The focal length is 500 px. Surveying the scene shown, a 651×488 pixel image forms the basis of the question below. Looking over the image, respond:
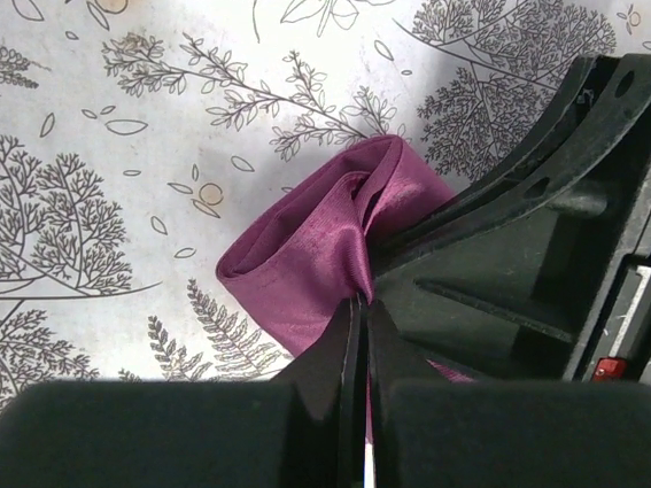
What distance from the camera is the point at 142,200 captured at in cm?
16.2

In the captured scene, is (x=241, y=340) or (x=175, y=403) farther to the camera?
(x=241, y=340)

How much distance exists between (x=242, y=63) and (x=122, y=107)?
3.9 centimetres

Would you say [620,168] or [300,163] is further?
[300,163]

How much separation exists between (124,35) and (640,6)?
0.196 meters

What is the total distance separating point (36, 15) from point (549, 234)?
157 mm

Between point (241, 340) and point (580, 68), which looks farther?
point (241, 340)

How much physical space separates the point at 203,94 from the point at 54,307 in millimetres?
82

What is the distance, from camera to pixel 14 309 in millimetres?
160

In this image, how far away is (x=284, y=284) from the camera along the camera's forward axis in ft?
0.496

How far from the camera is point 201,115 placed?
16.0 cm

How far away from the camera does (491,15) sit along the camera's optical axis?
0.175 meters

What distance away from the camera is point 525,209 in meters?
0.129

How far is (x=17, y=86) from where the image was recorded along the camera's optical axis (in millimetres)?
146

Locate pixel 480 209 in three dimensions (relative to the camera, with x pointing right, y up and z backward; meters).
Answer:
(0.046, 0.010, -0.142)

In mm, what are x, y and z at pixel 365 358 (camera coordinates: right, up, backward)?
(8, -23, -99)

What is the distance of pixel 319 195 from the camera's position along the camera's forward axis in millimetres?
162

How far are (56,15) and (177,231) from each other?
69 mm

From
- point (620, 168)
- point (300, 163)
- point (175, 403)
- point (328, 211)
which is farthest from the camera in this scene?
point (300, 163)

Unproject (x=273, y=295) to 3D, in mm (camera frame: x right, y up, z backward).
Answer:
(-15, -16, -154)

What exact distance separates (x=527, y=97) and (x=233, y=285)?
13.2 centimetres

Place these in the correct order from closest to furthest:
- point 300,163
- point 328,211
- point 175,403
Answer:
point 175,403, point 328,211, point 300,163

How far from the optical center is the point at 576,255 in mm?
136
